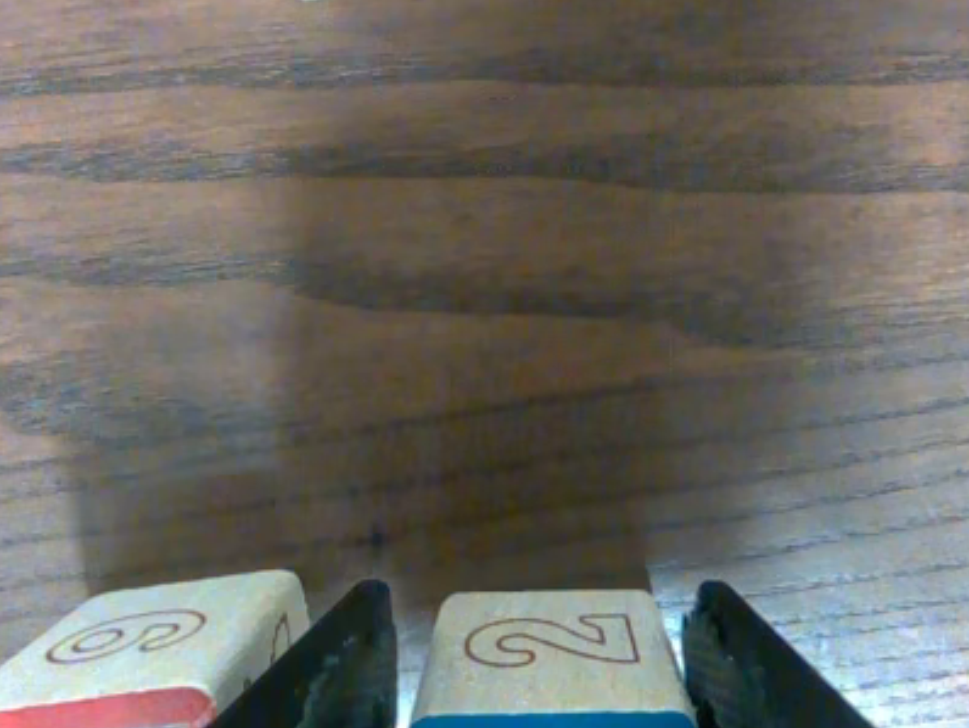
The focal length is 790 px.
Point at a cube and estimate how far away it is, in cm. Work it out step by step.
Position in the image: (553, 704)
Edges: (422, 689), (682, 689)
Size in the image = 682 - 422 = 260 px
True size ≈ 2.7 cm
Depth = focal length × true size / size in the image = 790 × 2.7 / 260 = 8.2 cm
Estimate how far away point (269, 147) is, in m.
0.10
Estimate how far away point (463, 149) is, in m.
0.10
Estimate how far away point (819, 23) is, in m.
0.10
